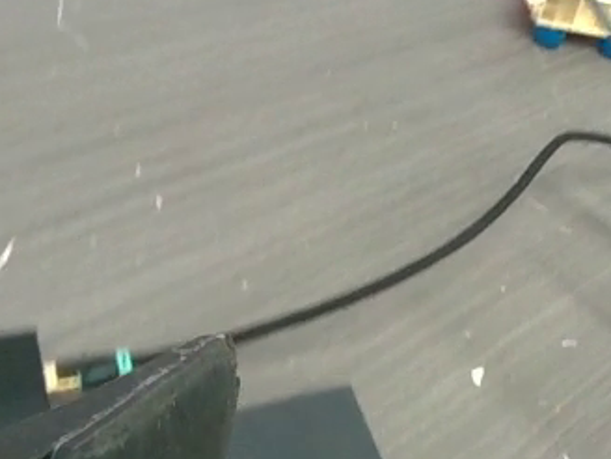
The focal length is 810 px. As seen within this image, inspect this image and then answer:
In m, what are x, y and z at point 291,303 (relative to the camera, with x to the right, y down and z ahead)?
(-0.005, 0.039, 0.430)

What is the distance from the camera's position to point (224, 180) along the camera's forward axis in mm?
486

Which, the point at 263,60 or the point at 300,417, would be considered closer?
the point at 300,417

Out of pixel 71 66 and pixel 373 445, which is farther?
pixel 71 66

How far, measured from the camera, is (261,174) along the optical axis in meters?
0.495

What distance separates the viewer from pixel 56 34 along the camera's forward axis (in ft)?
1.811

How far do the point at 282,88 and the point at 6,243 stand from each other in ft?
0.674

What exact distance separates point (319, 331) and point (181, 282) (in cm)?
7.3

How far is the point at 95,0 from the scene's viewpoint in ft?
1.921

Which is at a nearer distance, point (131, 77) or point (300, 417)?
point (300, 417)

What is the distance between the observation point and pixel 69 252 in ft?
1.418

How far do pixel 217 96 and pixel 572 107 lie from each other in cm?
27.0

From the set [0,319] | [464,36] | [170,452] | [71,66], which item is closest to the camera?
[170,452]

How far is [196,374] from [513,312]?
34.0cm

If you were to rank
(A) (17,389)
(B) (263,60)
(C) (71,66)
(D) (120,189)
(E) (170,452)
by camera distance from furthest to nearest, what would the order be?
(B) (263,60) > (C) (71,66) > (D) (120,189) > (A) (17,389) > (E) (170,452)

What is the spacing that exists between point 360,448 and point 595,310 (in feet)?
0.628

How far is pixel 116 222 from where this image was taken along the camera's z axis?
1.479ft

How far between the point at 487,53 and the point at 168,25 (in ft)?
0.788

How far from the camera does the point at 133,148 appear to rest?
0.492 metres

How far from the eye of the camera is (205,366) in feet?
0.461

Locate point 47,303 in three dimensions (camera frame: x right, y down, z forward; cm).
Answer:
(-11.7, 3.5, 41.0)

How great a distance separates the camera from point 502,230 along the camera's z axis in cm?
49.5

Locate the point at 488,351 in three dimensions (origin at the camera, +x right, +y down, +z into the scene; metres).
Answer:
(0.100, 0.066, 0.427)
